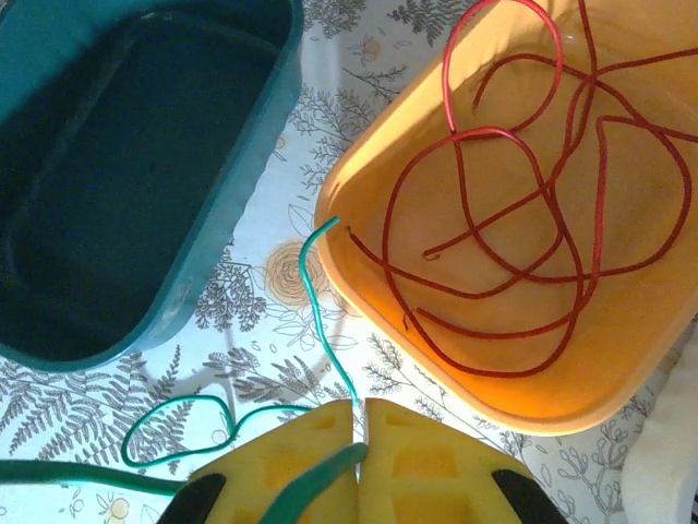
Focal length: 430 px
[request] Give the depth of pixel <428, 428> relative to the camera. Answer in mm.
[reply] around 76 millimetres
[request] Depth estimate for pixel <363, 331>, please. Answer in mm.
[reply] around 250 millimetres
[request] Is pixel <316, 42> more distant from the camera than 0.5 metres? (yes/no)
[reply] no
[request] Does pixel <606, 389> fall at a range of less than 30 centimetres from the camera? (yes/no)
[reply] yes
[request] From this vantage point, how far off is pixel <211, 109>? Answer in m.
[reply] around 0.283 metres
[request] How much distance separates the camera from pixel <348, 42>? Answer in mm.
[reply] around 294 millimetres
